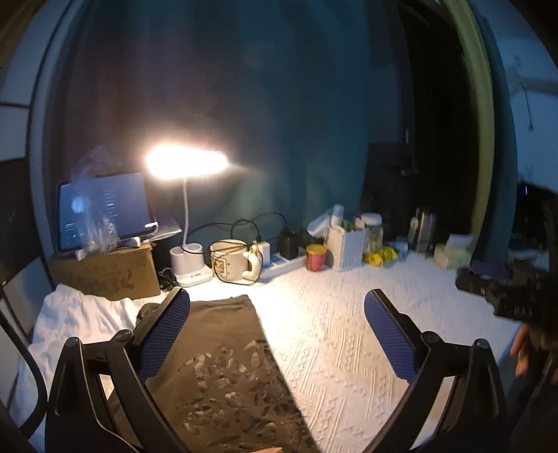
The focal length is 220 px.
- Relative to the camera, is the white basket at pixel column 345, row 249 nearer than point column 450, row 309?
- No
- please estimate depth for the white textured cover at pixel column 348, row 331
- About 13.8 inches
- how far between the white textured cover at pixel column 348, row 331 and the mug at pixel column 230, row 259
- About 12.1 inches
